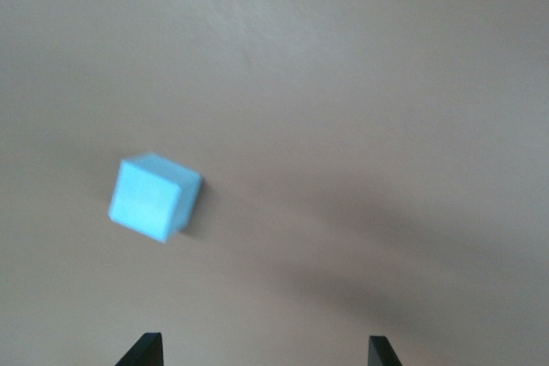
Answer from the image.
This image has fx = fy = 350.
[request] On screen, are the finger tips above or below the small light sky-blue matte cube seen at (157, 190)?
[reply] below
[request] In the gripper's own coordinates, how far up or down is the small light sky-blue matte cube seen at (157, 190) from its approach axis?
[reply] up 63 millimeters
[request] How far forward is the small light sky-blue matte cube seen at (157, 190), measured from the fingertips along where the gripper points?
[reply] about 178 millimeters
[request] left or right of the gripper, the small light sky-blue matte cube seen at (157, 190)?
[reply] left
